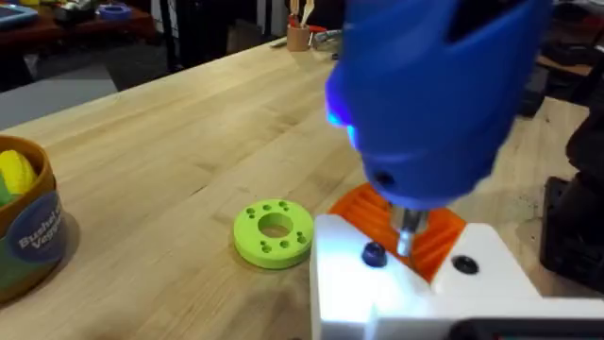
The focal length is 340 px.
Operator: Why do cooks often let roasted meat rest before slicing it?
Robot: Resting helps the meat hold on to its juices, so less liquid runs out when it is cut.
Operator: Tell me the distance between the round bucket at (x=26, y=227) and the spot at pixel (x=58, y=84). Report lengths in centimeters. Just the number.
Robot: 117.7
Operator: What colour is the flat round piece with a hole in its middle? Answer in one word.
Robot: Green
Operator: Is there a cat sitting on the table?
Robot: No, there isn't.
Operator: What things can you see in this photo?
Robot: I can see a wooden table with a round green piece with holes, a labelled container on the left, a small holder with utensils at the back, and parts of a blue, white and orange gripper.
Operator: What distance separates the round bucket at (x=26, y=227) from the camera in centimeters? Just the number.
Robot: 26.9
